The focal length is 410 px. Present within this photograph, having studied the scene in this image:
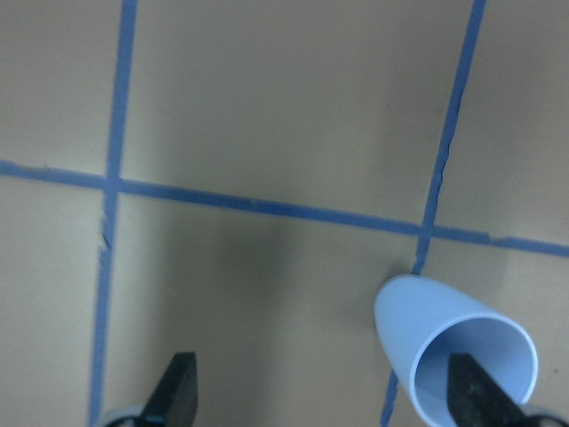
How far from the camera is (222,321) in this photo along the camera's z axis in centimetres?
32.3

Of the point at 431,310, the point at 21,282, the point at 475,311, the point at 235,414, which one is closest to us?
the point at 475,311

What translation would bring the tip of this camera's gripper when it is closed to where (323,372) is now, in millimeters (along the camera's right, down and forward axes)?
(18, 73, 181)

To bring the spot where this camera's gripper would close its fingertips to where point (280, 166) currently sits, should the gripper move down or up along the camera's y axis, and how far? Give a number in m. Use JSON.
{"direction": "up", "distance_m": 0.093}

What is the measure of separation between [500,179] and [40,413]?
0.406 m

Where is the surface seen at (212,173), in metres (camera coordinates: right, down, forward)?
(-0.055, -0.031, 0.301)

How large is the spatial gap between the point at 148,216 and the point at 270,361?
150mm

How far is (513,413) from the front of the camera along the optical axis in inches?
4.34

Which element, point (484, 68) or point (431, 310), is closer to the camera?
point (431, 310)

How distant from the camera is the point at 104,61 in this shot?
0.913 feet

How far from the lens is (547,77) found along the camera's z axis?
31.7cm

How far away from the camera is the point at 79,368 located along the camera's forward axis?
31.6cm

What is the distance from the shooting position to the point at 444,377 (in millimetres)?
294

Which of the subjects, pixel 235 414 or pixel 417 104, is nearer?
pixel 417 104

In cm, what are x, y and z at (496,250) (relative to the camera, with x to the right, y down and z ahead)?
(17.3, 2.9, 34.0)

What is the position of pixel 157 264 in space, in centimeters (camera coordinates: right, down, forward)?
(-9.6, 3.7, 30.8)

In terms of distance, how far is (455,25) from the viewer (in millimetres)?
301

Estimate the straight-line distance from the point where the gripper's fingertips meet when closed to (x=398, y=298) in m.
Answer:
0.150

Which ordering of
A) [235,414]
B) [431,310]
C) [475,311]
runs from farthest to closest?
1. [235,414]
2. [431,310]
3. [475,311]

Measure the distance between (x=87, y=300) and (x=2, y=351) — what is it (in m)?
0.075

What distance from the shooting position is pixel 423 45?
30.1cm

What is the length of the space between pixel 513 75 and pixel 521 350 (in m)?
0.202

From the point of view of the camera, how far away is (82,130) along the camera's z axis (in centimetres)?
28.5

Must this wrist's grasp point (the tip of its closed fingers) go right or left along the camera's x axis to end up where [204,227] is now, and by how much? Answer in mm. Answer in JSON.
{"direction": "left", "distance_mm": 74}

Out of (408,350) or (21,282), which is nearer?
(408,350)

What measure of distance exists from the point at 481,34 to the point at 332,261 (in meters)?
0.203

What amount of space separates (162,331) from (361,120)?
0.221 m
